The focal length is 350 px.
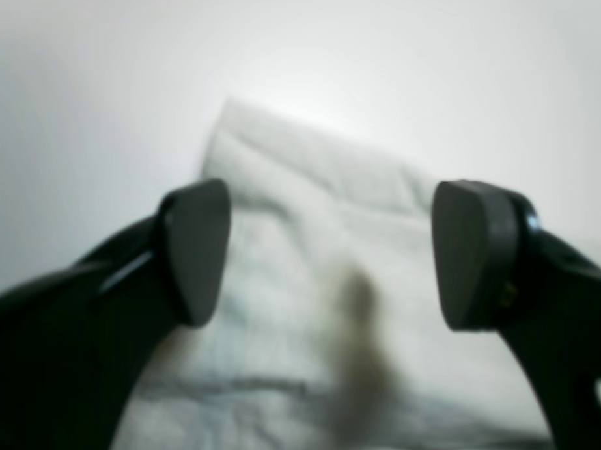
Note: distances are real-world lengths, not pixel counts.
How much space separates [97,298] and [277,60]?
0.455 feet

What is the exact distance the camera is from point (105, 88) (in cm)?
15.0

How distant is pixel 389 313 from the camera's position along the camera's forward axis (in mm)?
158

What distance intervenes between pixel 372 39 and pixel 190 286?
15.9 centimetres

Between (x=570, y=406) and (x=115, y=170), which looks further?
(x=115, y=170)

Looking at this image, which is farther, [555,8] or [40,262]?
[555,8]

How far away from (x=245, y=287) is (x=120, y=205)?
58mm

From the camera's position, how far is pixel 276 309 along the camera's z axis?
14.9 cm

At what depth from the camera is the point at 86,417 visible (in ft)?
0.213

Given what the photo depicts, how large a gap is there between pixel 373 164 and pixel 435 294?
0.070 meters

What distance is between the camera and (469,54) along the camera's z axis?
19.2cm

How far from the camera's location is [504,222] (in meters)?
0.069

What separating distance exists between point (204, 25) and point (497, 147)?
16.1 centimetres

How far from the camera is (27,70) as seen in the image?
0.145m

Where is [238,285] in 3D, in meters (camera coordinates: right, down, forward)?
(-0.025, 0.025, 0.147)

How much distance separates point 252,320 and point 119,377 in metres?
0.076

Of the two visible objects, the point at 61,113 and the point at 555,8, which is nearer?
the point at 61,113

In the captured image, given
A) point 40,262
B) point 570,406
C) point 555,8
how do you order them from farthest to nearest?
point 555,8 > point 40,262 > point 570,406

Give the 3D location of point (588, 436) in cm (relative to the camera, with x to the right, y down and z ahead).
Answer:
(5.1, 3.7, 5.7)

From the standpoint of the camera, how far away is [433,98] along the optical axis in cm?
18.2

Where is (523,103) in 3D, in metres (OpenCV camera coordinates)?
(0.131, -0.072, 0.195)

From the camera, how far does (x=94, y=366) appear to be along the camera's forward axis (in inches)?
2.58

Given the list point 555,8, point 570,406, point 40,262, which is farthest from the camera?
point 555,8
